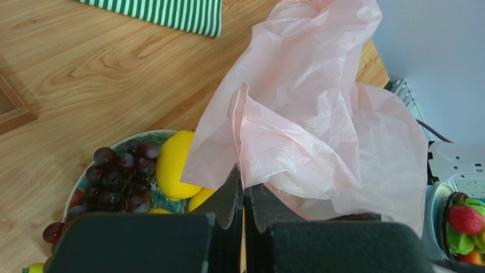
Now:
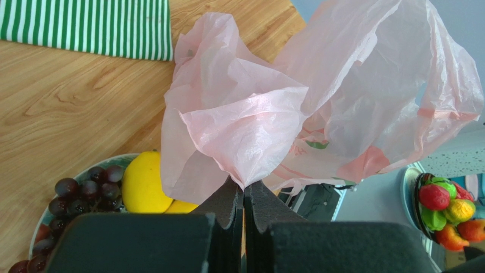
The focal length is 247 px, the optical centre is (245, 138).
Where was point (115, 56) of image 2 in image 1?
[163, 25]
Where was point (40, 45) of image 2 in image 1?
[91, 5]
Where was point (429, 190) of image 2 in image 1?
[461, 211]
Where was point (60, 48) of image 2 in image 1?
[110, 10]
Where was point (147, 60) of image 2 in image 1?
[194, 33]
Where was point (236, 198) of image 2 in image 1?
on the gripper
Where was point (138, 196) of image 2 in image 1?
[170, 175]
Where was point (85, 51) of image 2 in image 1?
[134, 16]
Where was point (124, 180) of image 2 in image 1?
[159, 157]
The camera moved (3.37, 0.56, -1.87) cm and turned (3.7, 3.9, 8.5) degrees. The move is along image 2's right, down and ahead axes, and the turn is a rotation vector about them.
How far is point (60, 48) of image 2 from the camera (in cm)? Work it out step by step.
Same point in image 1: (110, 10)
Lens distortion: small
With the camera's turn undone = (110, 10) rotated by (-3.7, -3.9, -8.5) degrees = (75, 47)
Parallax in x = 75 − 60 = 15 px
Pixels from centre = 75 − 245 = -170 px
Depth = (focal length × move right − pixels from centre × move ahead) ÷ parallax = (247 × 3.37 − (-170) × (-1.87)) ÷ 15 = (832.39 − 317.9) ÷ 15 = 514.49 ÷ 15 = 34.3 cm
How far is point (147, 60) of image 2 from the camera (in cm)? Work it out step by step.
Same point in image 1: (194, 33)
Lens distortion: small
With the camera's turn undone = (194, 33) rotated by (-3.7, -3.9, -8.5) degrees = (164, 59)
Parallax in x = 164 − 147 = 17 px
Pixels from centre = 164 − 245 = -81 px
Depth = (focal length × move right − pixels from centre × move ahead) ÷ parallax = (247 × 3.37 − (-81) × (-1.87)) ÷ 17 = (832.39 − 151.47) ÷ 17 = 680.92 ÷ 17 = 40.1 cm
